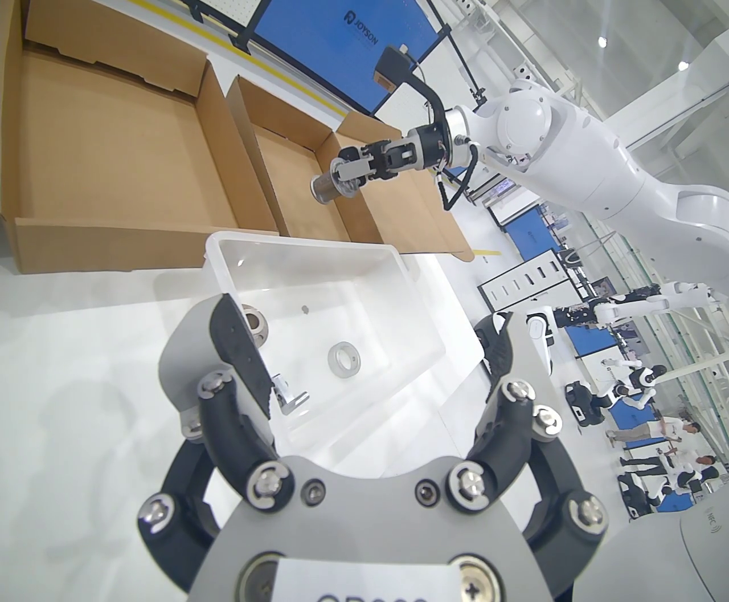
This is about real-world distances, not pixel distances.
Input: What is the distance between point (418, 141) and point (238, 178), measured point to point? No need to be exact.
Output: ~25 centimeters
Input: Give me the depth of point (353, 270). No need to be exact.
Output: Its depth is about 46 centimeters.
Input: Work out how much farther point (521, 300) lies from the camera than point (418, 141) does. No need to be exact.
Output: Point (521, 300) is 229 centimeters farther back.
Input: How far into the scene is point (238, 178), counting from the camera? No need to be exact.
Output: It's 36 centimeters away.
